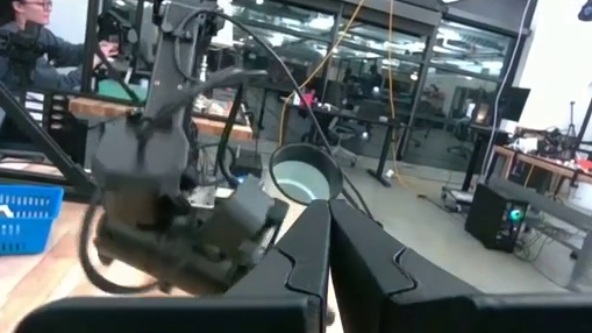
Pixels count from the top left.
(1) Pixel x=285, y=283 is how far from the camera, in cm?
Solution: About 6.2cm.
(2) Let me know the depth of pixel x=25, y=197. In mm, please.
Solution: 559mm, roughly.
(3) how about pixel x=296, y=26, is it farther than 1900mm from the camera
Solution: Yes.
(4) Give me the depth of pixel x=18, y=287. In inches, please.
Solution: It's about 17.2in away.
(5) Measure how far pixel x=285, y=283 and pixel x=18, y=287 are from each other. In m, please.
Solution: Close to 0.506m.
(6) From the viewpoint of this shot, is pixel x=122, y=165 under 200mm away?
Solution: No.
